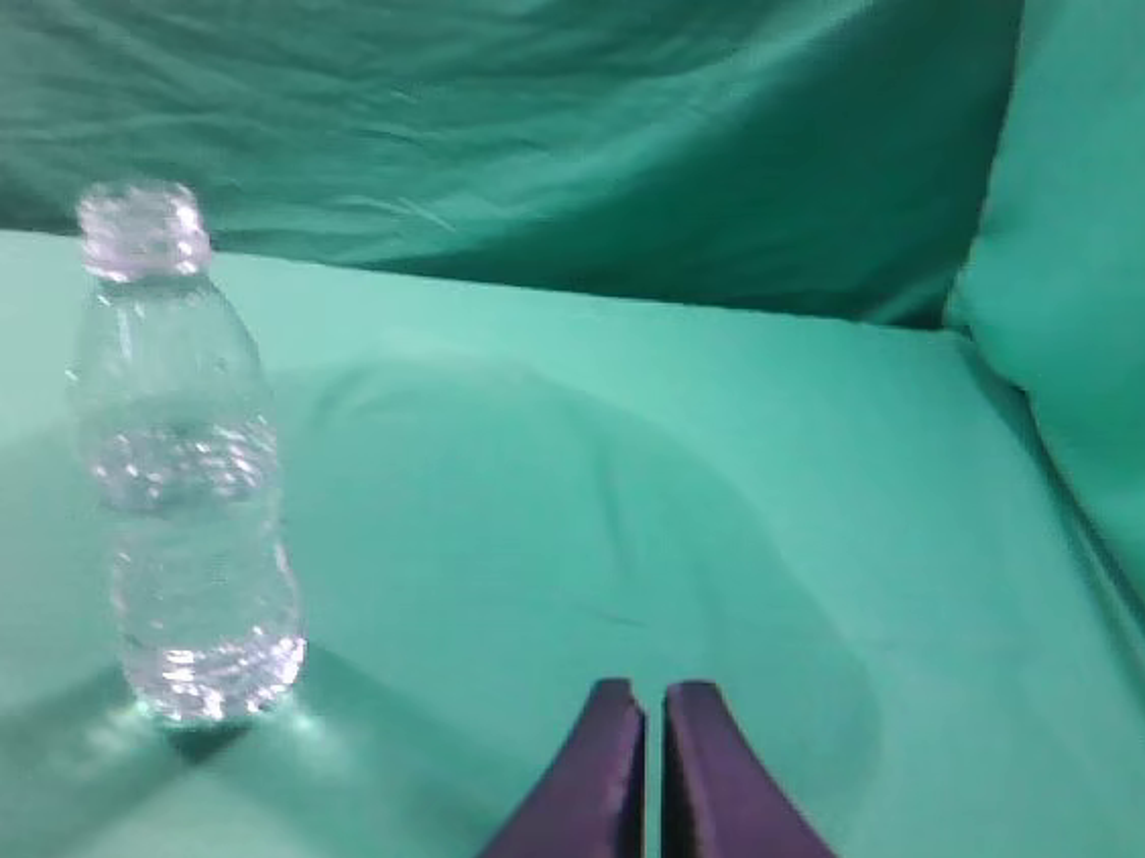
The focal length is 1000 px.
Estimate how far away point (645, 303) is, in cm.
70.3
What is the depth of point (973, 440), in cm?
55.6
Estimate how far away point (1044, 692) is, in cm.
38.7
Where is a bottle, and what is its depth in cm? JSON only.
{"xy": [169, 385], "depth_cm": 28.4}
